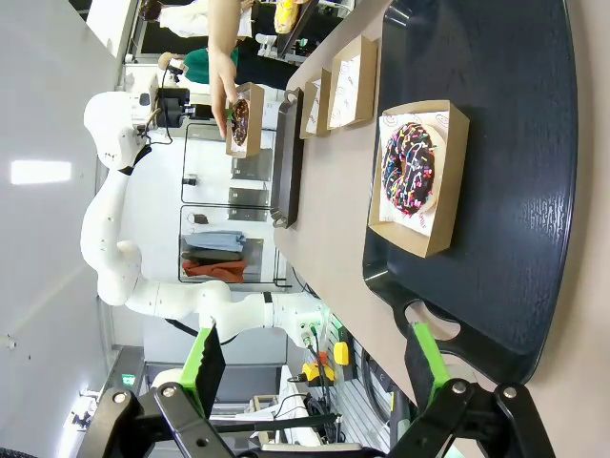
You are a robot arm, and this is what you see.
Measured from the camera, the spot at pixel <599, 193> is 0.17 metres away.
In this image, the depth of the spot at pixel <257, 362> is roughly 4.29 metres.
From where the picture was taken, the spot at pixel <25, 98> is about 1.71 metres away.
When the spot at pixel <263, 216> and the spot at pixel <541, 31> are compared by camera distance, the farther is the spot at pixel <263, 216>.
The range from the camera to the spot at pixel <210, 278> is 4.19 metres.
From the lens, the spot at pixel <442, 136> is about 0.29 metres away.
